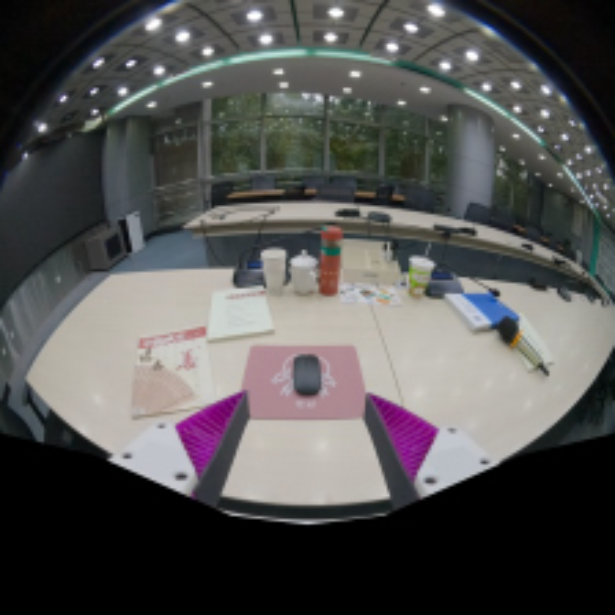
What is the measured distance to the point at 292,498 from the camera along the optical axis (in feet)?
0.938

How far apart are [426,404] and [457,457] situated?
437 mm

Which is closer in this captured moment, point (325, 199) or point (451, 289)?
point (451, 289)

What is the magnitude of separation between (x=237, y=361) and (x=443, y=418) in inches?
18.98

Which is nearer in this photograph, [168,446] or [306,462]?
[168,446]

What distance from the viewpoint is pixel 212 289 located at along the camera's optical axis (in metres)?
0.833

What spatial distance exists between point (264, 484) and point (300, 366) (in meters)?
0.264

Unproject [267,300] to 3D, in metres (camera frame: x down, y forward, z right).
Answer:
(-0.020, 0.777, -0.131)

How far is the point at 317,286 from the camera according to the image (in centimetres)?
85.0

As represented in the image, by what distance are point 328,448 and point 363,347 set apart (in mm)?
290

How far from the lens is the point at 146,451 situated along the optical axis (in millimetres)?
69

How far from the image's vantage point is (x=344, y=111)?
3.901 meters

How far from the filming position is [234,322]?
2.148ft

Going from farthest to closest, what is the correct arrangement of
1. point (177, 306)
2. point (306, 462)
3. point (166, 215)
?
point (166, 215) > point (177, 306) > point (306, 462)

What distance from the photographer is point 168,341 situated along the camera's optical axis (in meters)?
0.578

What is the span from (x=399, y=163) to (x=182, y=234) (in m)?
5.038

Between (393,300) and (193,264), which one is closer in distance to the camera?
(393,300)

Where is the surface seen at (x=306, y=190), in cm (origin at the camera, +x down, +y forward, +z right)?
(-160.2, 305.7, -2.4)

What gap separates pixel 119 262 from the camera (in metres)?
3.108

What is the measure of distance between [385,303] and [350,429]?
1.562 ft

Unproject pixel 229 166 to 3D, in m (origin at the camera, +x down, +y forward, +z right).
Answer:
(-3.025, 4.327, -1.691)

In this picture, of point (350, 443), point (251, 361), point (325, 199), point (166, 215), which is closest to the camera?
point (350, 443)

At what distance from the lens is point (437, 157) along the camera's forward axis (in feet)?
14.652
